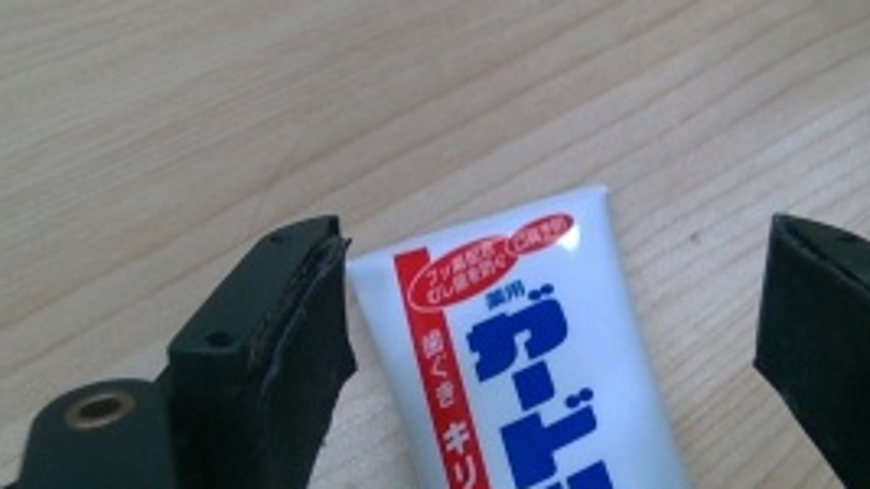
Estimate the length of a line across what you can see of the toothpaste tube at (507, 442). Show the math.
Real size ≈ 4.7 cm
Edges: (419, 468), (660, 398)
Size in pixels = sqrt((660 - 419)^2 + (468 - 398)^2) = 251 px
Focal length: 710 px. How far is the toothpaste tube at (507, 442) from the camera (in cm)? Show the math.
Distance = focal length * real size / size in pixels = 710 * 4.7 / 251 = 13.3 cm
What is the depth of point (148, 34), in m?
0.197
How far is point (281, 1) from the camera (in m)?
0.199
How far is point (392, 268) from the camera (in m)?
0.151
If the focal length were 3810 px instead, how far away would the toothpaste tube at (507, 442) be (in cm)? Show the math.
Distance = focal length * real size / size in pixels = 3810 * 4.7 / 251 = 71.3 cm
